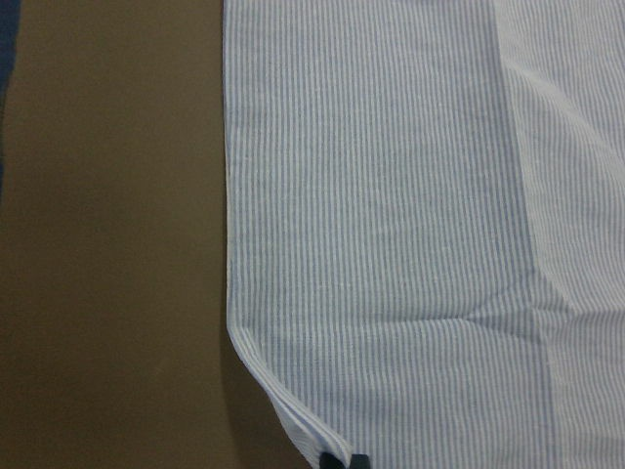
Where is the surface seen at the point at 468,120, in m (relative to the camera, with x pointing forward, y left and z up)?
(0.216, -0.074, 0.055)

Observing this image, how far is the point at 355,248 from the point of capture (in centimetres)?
19.5

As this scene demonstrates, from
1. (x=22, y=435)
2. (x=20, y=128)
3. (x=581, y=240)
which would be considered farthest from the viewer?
(x=581, y=240)

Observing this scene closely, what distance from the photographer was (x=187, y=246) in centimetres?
18.5

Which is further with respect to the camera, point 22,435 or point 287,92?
point 287,92

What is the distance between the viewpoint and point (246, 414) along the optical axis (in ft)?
0.568

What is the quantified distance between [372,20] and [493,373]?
0.173 meters

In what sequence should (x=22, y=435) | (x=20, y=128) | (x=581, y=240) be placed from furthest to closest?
(x=581, y=240) → (x=20, y=128) → (x=22, y=435)

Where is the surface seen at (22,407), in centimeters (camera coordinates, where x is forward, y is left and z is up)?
(16.2, 10.4, -6.1)

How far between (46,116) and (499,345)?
8.39 inches

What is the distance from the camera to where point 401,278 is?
0.635ft

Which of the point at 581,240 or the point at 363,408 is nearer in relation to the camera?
the point at 363,408

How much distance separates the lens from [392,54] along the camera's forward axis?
22.0 cm

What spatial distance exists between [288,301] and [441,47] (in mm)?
146

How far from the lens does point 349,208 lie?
0.198 metres

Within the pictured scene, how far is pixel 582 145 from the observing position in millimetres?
223

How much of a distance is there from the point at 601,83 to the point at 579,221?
79 mm

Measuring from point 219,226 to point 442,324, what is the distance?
4.03 inches

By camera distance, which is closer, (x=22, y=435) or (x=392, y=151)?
(x=22, y=435)

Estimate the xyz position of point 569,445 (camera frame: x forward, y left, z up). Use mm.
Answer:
(189, -107, -87)

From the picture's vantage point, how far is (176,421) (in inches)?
6.65

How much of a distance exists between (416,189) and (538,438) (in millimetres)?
117

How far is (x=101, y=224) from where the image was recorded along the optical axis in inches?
7.14
